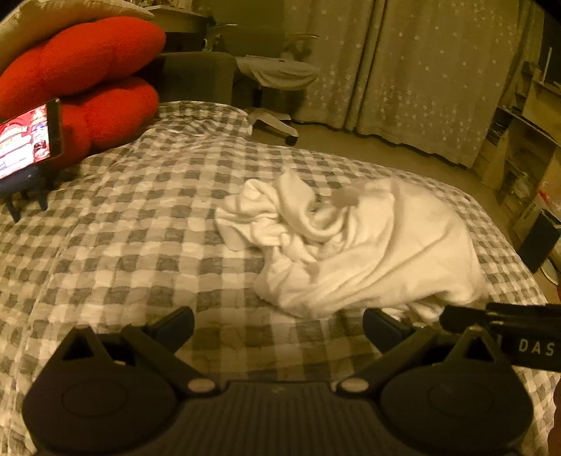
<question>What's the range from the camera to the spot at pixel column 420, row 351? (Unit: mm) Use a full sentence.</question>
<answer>In camera coordinates, the spot at pixel column 420, row 351 has a depth of 76 mm.</answer>
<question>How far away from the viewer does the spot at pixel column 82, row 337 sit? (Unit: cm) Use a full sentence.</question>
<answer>The camera sees the spot at pixel column 82, row 337 at a depth of 7.5 cm.</answer>
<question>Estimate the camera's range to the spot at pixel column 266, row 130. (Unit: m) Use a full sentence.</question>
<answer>In this image, the depth of the spot at pixel column 266, row 130 is roughly 1.448 m.</answer>
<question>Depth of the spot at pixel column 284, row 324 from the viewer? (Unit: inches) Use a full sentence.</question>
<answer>The spot at pixel column 284, row 324 appears at a camera distance of 6.8 in.</answer>
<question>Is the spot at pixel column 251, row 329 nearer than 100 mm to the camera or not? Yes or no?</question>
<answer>no</answer>
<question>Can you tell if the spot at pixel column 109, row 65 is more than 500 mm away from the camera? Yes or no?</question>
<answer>no</answer>
